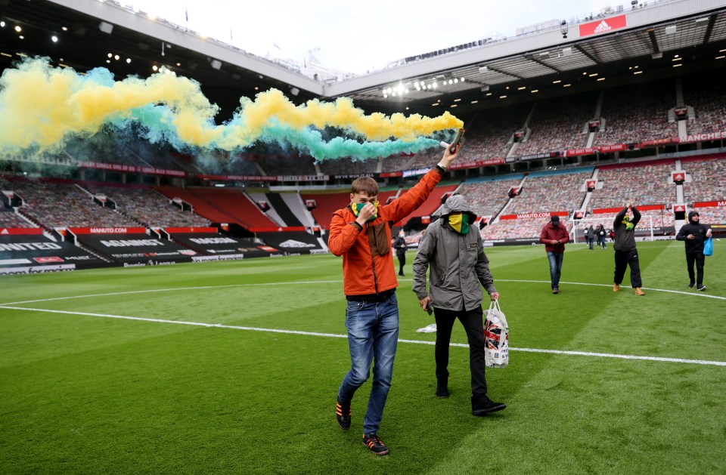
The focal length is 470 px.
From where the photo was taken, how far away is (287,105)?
1742cm

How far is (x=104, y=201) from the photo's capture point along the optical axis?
4525 cm

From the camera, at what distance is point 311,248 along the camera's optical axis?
5234 cm

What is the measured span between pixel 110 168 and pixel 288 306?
43302mm

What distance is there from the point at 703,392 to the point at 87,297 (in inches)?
664

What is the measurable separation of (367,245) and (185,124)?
16571 mm

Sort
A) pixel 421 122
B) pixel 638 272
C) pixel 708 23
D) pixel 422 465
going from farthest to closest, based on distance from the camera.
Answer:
pixel 708 23, pixel 421 122, pixel 638 272, pixel 422 465

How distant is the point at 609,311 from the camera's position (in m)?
9.10

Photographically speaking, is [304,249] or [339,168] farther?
[339,168]

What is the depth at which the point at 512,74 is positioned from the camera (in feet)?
148

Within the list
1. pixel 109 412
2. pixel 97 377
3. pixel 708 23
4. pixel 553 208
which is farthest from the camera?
pixel 553 208

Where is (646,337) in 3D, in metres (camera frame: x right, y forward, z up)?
(4.19, 6.91, -1.49)

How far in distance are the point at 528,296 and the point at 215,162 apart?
54.8 metres

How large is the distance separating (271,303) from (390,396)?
7.98 metres

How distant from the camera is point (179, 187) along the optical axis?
182 ft

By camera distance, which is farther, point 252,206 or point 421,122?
point 252,206

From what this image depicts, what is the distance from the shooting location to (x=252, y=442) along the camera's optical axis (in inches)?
159

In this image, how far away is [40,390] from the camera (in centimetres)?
578

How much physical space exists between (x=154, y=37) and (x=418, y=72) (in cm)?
2133

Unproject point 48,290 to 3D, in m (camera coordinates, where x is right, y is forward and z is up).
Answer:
(-12.91, 19.14, -2.17)

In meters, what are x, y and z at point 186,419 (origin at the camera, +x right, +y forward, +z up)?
(-1.75, 4.62, -1.80)

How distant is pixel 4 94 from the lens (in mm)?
16578
